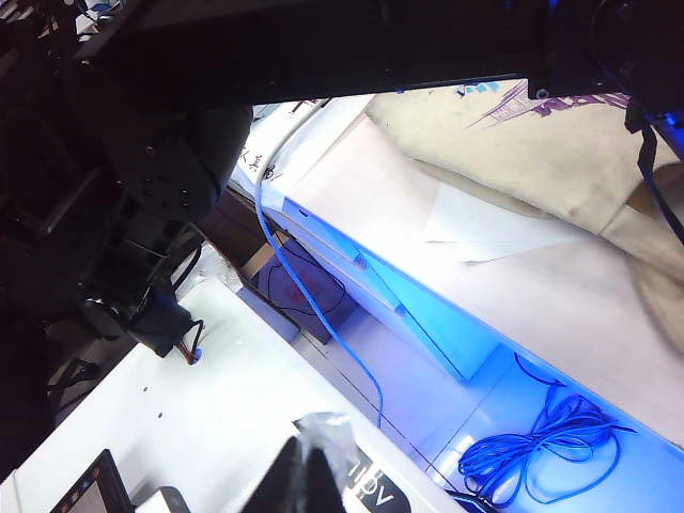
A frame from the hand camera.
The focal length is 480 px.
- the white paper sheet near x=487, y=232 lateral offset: 13.2cm to the right
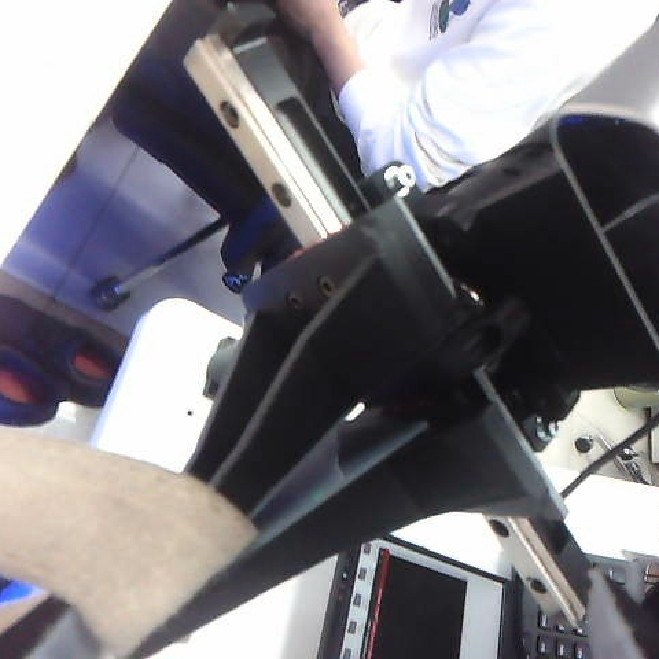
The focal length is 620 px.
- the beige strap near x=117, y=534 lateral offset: 3.6cm to the left
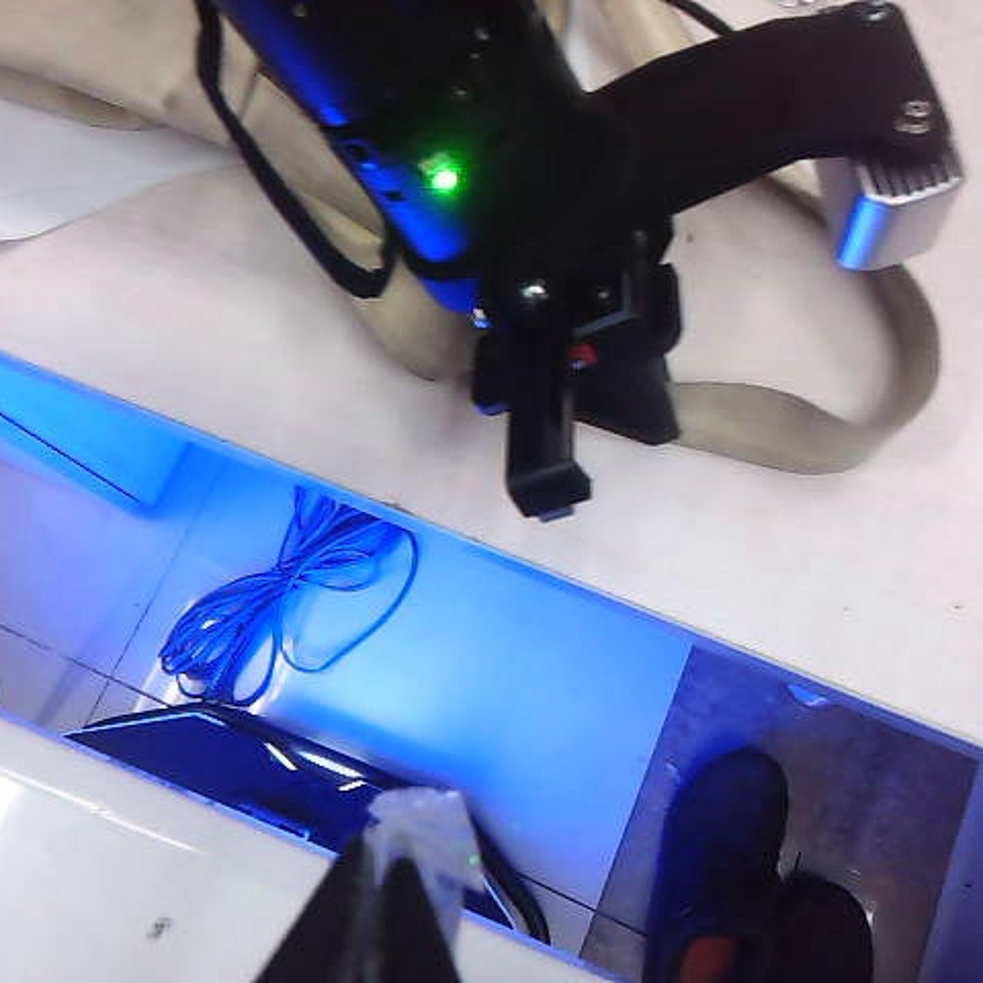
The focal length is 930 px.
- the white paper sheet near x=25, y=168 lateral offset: 18.1cm to the left
